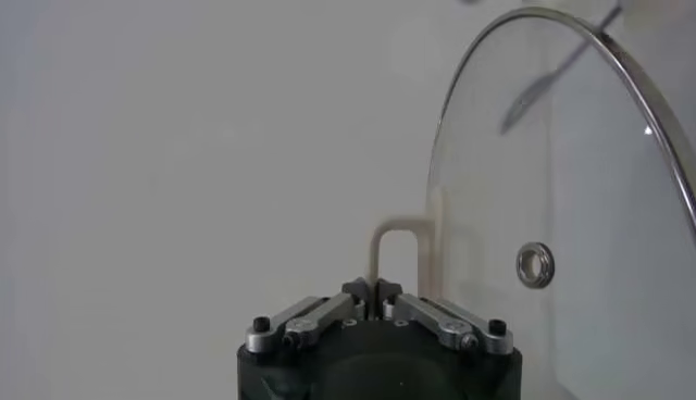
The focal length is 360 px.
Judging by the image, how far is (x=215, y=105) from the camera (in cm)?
54.2

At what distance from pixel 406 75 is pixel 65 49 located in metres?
0.517

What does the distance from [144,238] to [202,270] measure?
0.332 feet

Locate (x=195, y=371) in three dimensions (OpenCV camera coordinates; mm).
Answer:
(-233, 255, 534)

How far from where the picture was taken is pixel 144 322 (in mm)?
535

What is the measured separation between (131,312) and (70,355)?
0.117 meters

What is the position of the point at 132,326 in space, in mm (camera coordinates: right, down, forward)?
(-329, 189, 535)

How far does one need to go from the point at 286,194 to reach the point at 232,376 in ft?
0.942

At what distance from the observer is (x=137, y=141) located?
53.8 cm

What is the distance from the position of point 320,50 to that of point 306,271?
33.7 cm

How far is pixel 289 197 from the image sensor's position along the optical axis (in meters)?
0.544

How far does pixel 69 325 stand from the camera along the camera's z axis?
538mm

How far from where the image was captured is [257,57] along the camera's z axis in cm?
54.3

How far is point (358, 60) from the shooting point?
548mm

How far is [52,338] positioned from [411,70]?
686 mm

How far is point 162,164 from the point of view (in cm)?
54.0

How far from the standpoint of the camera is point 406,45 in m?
0.553

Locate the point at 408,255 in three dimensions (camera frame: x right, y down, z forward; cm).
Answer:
(8.9, 8.2, 54.3)
